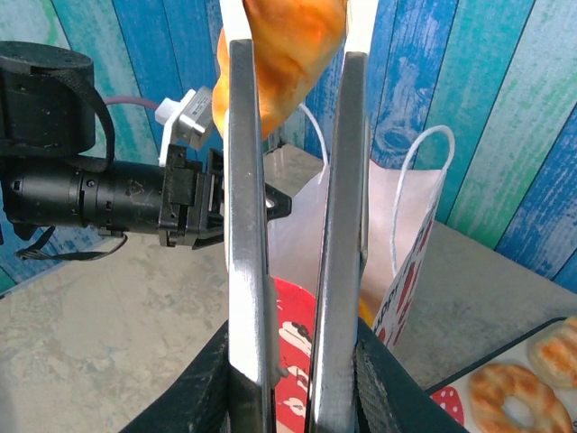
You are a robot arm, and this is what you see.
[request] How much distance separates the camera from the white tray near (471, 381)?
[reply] 43.4 cm.
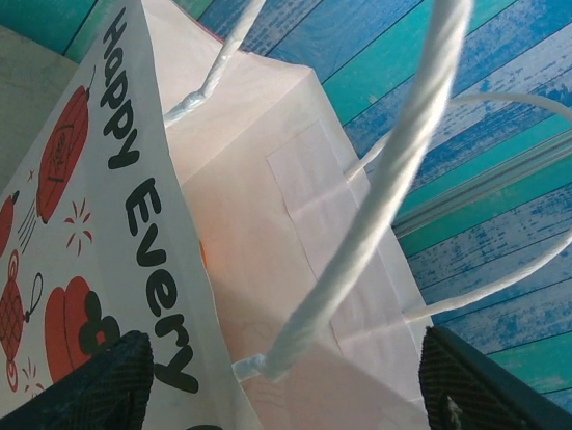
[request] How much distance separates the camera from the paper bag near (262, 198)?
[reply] 25.8 cm.
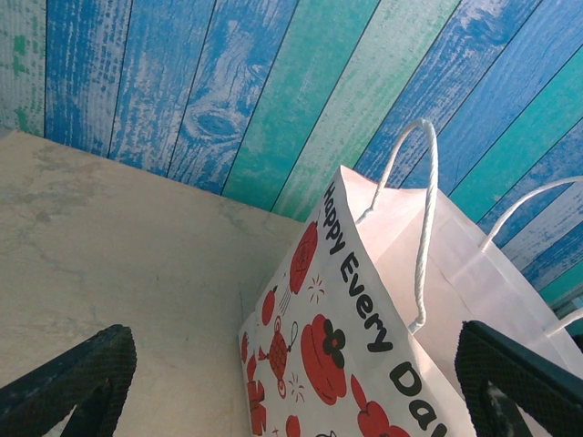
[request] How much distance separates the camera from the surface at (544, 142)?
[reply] 58.1 cm.
